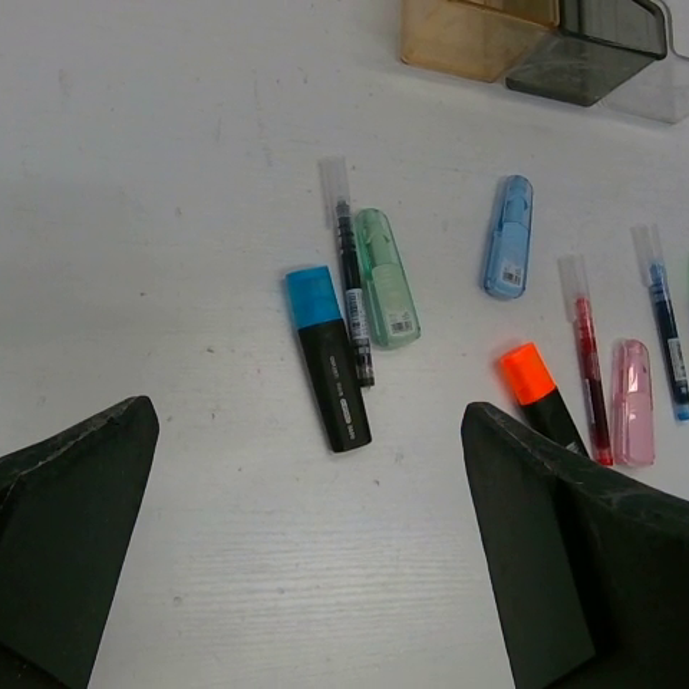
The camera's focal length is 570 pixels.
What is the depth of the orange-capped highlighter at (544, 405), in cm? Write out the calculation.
Actual size ≈ 2.4 cm
Edge pixels: (526, 415), (560, 397)
Size in pixels = √((560 − 526)² + (415 − 397)²) = 38 px
Distance from the camera = focal length × actual size ÷ size in pixels = 570 × 2.4 ÷ 38 = 36.0 cm
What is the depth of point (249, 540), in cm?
30.2
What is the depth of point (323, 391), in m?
0.313
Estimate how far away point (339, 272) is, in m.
0.339
